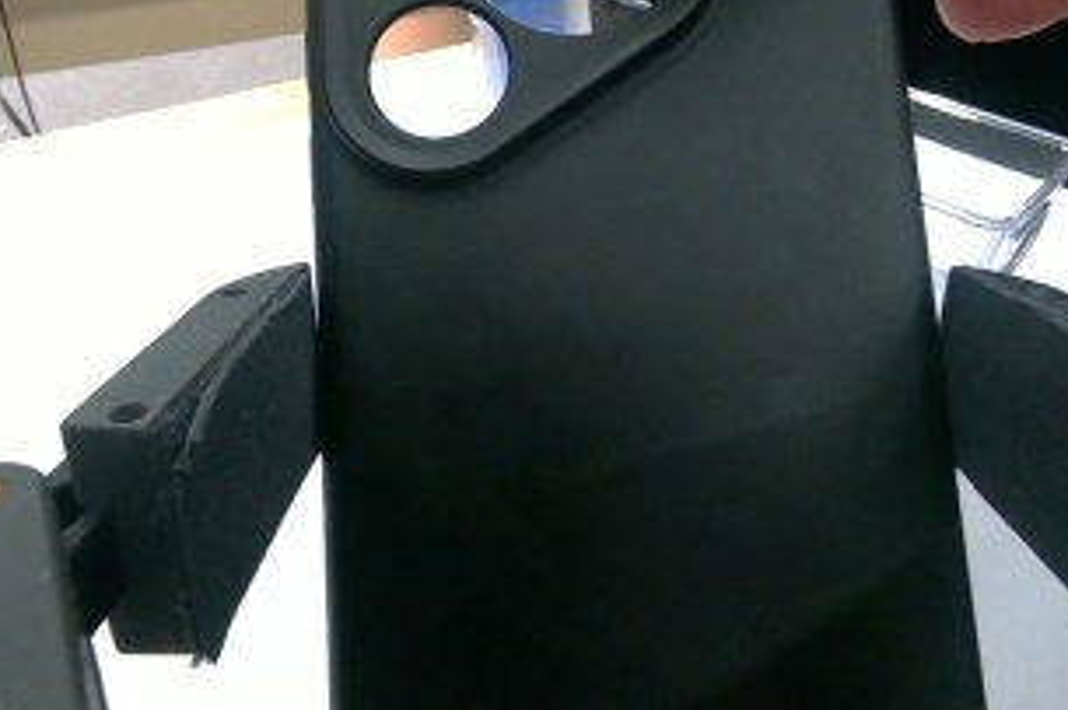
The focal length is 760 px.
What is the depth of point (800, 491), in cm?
7.9
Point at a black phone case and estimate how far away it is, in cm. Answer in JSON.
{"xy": [642, 501], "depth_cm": 7.9}
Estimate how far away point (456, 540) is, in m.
0.079
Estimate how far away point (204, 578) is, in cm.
6.5
